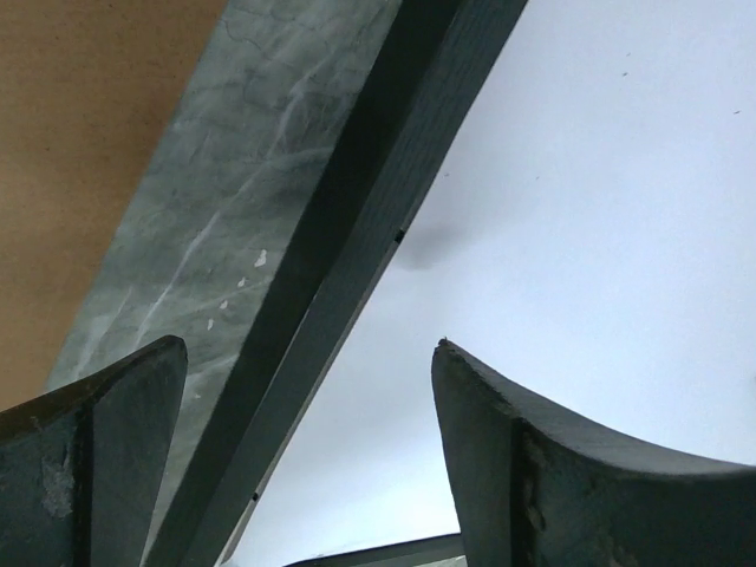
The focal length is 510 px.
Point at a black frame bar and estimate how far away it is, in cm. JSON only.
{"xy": [448, 34], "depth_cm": 13.0}
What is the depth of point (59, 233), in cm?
14.1
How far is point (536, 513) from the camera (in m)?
0.075
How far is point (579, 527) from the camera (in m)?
0.063
